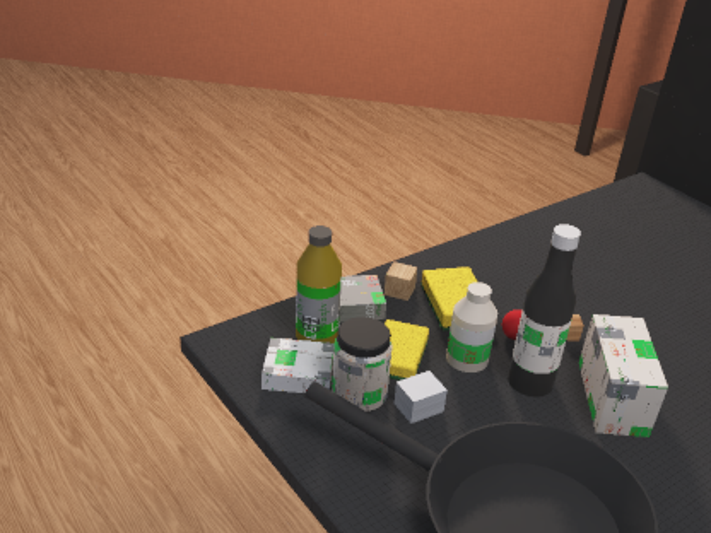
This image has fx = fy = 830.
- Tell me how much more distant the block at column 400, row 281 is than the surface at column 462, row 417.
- 18.4 cm
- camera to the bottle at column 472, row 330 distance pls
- 105.7 cm
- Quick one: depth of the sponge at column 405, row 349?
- 108.9 cm
